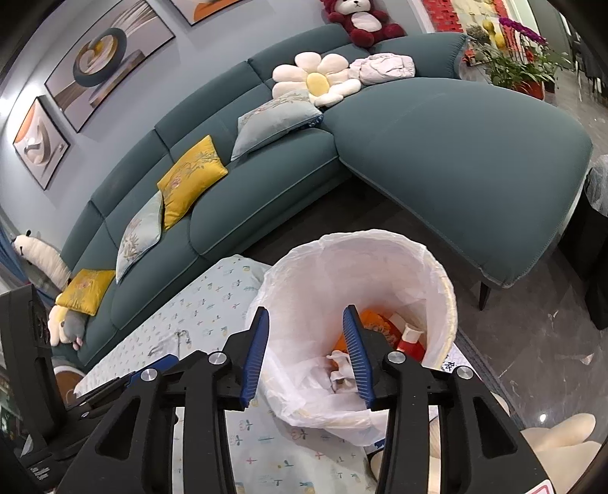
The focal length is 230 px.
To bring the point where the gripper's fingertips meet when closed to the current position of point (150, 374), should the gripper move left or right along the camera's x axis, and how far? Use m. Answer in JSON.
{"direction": "left", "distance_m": 0.057}

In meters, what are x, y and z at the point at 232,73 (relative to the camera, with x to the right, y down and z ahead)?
(-0.438, -1.095, 1.058)

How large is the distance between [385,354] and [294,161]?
841 millimetres

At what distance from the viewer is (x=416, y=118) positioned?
53.8cm

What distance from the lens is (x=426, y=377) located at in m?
0.07

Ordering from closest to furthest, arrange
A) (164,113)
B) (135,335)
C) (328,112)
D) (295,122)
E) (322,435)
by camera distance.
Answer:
(322,435) → (135,335) → (295,122) → (328,112) → (164,113)

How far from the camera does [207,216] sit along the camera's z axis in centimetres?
86.8

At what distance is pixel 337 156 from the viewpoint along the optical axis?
830 mm

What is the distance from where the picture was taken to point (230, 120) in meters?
1.14

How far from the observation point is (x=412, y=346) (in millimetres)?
316

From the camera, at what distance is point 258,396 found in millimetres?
258

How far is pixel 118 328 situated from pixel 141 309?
263 millimetres

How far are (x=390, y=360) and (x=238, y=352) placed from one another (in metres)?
0.06

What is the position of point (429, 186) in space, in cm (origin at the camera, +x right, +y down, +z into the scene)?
(26.0, -14.7, 43.3)

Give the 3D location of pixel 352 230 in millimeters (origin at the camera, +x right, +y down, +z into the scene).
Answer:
(202, -111, 1000)

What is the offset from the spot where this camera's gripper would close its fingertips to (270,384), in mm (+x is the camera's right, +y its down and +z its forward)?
(-39, 106, 102)

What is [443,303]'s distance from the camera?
0.696 feet

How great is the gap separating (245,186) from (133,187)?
3.168 ft

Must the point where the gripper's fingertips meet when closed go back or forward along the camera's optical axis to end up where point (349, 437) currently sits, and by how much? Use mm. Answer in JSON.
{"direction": "forward", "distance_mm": 87}

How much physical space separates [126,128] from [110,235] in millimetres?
746

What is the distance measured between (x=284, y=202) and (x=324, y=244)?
0.59 meters

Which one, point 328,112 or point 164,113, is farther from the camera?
point 164,113

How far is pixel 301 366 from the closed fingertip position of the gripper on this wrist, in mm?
231

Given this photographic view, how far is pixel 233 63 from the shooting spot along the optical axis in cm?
109.0

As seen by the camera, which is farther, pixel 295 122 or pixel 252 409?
pixel 295 122

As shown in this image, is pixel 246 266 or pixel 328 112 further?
pixel 328 112

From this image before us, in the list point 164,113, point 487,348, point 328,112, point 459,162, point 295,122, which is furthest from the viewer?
point 164,113
